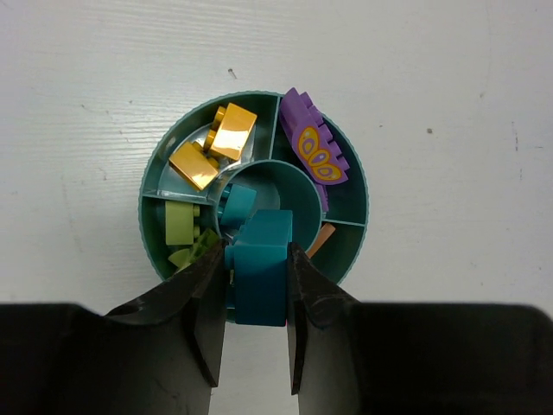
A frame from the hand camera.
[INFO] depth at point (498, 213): 37.3 cm
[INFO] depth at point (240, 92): 20.8 cm
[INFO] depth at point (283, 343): 33.0 cm
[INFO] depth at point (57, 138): 27.4 cm
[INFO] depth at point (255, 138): 23.3 cm
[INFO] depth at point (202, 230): 24.3 cm
